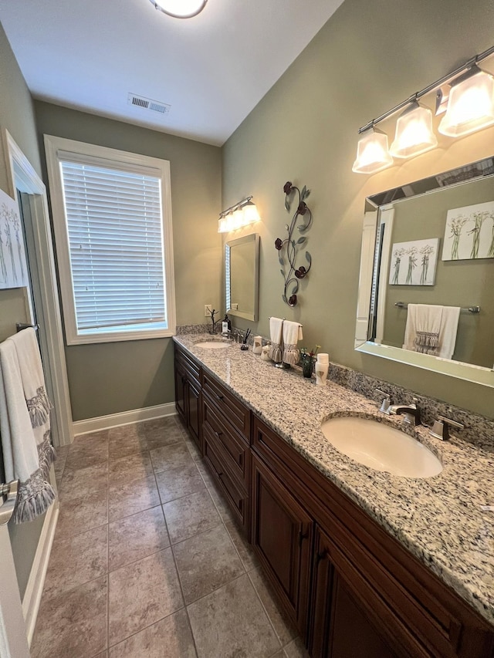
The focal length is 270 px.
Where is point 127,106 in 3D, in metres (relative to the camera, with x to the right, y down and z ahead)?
(-0.98, -1.83, 2.20)

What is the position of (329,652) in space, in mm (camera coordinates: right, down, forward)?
(273, 1077, 888)

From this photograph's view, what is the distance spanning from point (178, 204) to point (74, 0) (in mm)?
1451

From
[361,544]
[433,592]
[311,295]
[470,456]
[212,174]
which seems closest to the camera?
[433,592]

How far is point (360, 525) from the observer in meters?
0.74

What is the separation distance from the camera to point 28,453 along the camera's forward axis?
1.00 metres

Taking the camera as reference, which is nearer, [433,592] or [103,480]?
[433,592]

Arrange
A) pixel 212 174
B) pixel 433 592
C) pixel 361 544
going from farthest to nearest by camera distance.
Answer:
1. pixel 212 174
2. pixel 361 544
3. pixel 433 592

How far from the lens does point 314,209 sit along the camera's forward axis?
1.65m

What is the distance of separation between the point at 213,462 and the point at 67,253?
2137 millimetres

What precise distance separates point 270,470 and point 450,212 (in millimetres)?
1277

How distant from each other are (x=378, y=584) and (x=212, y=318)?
258 centimetres

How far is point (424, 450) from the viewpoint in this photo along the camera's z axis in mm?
1002

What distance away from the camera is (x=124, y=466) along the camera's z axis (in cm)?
220

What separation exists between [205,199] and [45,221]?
148 cm

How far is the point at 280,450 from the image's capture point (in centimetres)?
110

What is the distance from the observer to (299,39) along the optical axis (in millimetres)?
1572

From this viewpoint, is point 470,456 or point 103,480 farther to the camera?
point 103,480

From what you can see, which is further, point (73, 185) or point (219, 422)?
point (73, 185)

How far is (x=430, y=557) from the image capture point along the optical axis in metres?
0.56

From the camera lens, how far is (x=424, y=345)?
3.72ft

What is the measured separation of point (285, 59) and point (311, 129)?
21.1 inches

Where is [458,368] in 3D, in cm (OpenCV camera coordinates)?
(81, 15, 103)
